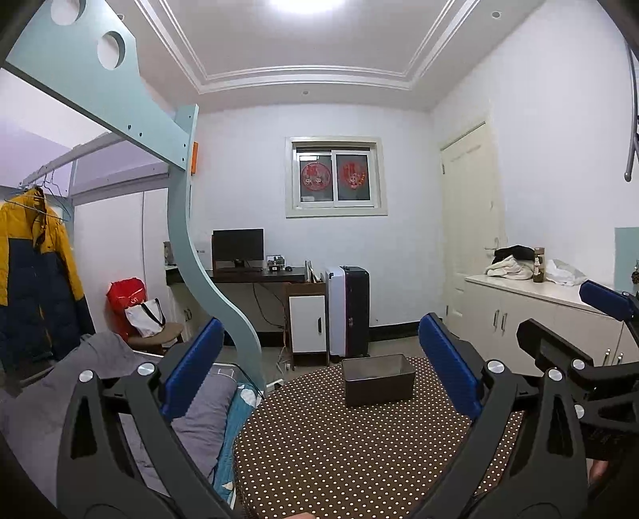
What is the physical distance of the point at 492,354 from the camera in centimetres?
107.1

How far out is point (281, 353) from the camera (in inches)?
84.39

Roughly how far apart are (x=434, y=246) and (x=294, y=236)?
1490 mm

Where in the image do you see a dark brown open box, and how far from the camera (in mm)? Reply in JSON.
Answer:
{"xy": [378, 379], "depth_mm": 416}

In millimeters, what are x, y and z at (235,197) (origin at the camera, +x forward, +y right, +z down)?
(2364, -870, -509)

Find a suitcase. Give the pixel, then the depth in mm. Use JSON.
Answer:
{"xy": [348, 311], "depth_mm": 1908}

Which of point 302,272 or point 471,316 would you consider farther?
point 302,272

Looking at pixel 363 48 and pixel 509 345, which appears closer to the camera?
pixel 509 345

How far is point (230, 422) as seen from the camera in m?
0.64

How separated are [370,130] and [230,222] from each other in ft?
5.82

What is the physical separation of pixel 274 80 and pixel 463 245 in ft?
7.98

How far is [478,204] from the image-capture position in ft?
6.10

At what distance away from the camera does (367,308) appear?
6.328 feet

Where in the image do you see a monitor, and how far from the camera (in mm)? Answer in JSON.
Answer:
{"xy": [238, 248], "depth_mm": 2261}

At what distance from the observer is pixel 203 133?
2327 mm

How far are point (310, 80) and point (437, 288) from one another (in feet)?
8.32

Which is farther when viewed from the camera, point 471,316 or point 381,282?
point 381,282

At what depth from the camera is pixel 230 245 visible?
2253mm

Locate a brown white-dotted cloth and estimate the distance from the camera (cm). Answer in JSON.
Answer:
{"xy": [352, 451], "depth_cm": 28.6}

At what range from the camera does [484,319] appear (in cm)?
119.9

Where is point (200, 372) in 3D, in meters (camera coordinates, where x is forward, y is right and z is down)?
(0.089, -0.053, 0.054)
